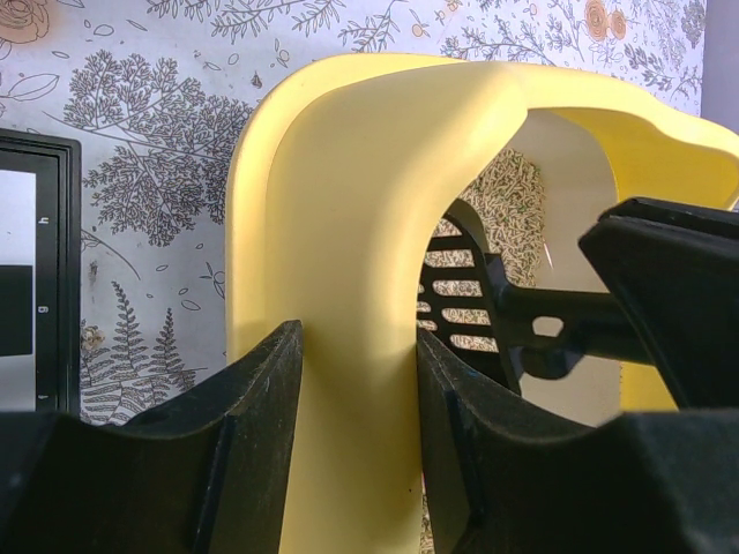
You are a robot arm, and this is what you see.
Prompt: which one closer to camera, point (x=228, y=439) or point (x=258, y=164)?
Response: point (x=228, y=439)

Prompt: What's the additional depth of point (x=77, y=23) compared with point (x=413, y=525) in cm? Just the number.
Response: 7.0

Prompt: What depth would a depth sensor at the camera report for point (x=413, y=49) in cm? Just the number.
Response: 30.2

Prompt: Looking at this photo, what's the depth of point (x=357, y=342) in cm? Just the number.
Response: 12.6

